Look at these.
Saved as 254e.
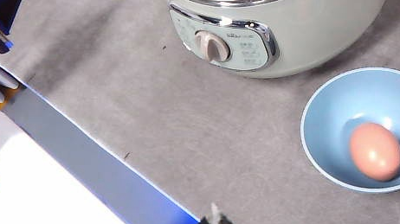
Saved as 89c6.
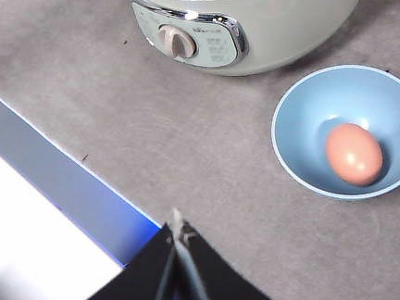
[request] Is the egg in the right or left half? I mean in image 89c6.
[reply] Right
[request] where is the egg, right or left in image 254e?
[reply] Right
